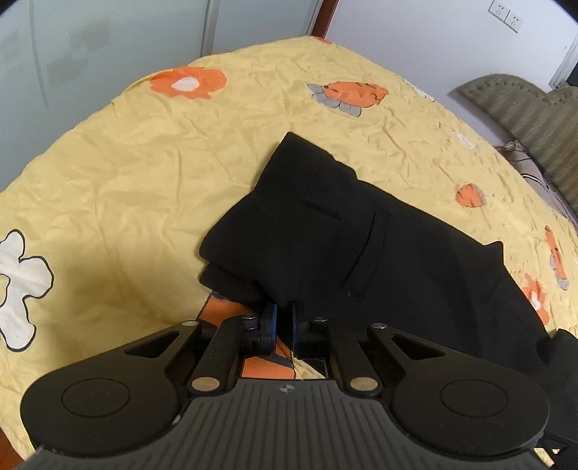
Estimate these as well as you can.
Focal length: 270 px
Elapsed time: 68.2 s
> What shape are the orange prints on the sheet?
Rounded, flower-like shapes
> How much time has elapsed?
The elapsed time is 68.2 s.
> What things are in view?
Black garment, patterned yellow sheet, grey pillow, black gripper
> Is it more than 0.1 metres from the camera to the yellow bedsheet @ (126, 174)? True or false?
True.
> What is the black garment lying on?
The black garment is lying on a yellow patterned sheet.
